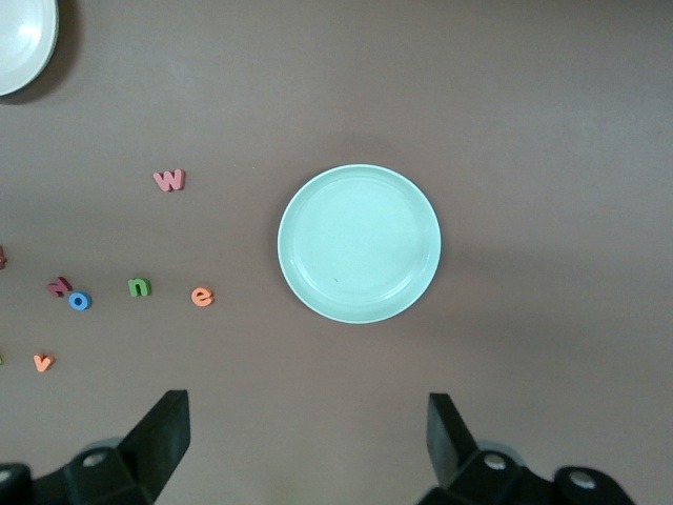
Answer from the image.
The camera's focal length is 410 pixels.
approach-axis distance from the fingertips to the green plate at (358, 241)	0.356 metres.
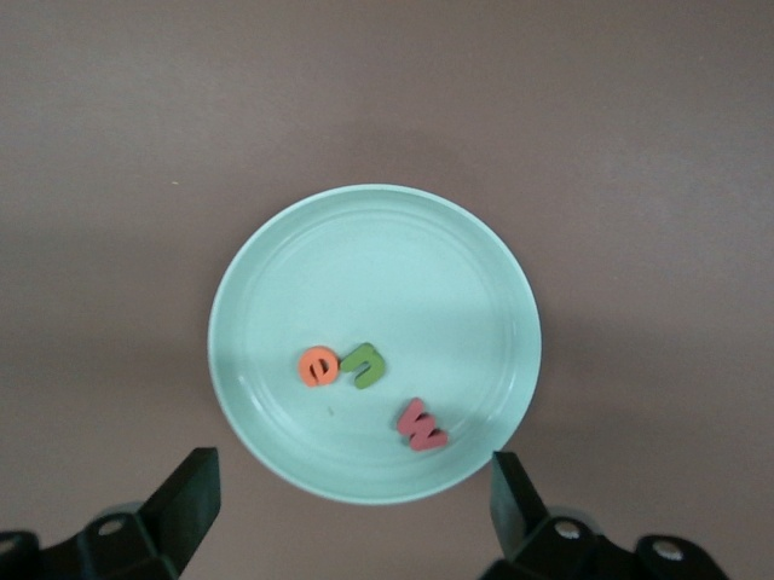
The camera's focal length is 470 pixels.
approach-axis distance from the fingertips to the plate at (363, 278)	0.134 metres.
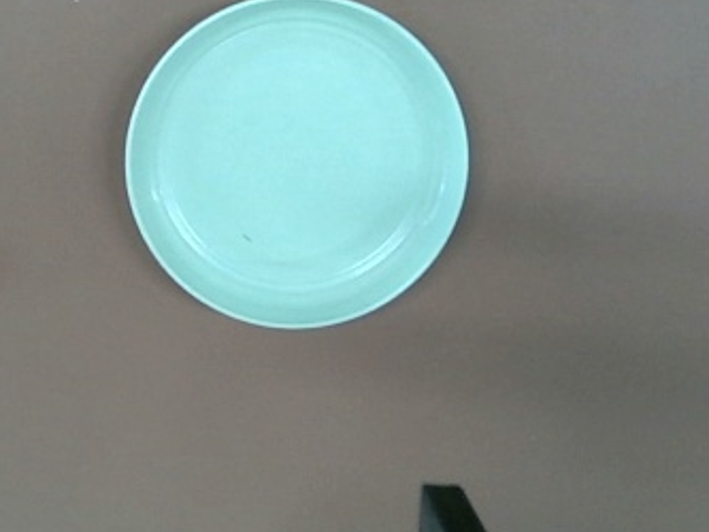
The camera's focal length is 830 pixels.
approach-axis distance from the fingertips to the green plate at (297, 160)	0.340 metres.
